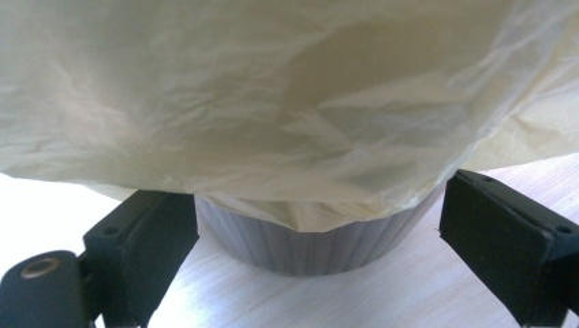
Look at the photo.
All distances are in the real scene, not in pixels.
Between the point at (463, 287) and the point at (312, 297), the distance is 89 millimeters.
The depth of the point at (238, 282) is 177 millimeters.
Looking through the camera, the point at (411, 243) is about 190 millimeters away.
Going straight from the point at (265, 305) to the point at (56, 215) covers 161 millimeters.
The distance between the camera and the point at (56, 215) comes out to 206 millimeters.
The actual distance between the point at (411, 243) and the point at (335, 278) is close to 55 millimeters.
